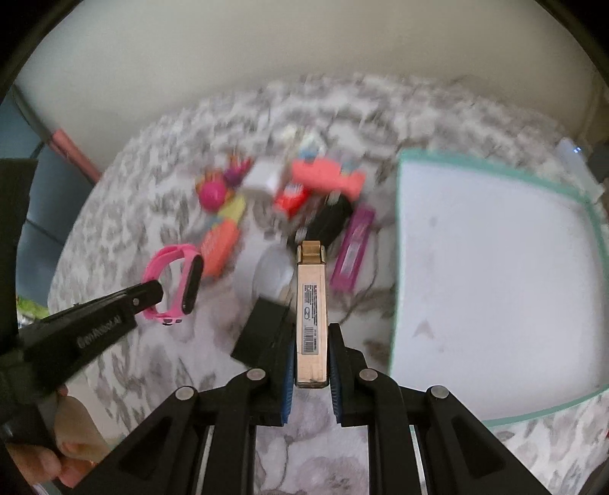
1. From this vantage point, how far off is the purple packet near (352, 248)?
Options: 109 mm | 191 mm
191 mm
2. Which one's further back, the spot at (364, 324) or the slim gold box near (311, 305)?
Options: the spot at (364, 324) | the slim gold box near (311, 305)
the spot at (364, 324)
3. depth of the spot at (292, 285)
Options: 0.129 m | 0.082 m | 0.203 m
0.203 m
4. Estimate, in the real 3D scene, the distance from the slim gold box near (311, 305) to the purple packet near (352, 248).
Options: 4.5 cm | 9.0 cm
9.0 cm
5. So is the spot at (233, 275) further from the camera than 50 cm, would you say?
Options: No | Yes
No
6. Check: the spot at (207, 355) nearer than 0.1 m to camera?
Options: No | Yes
No
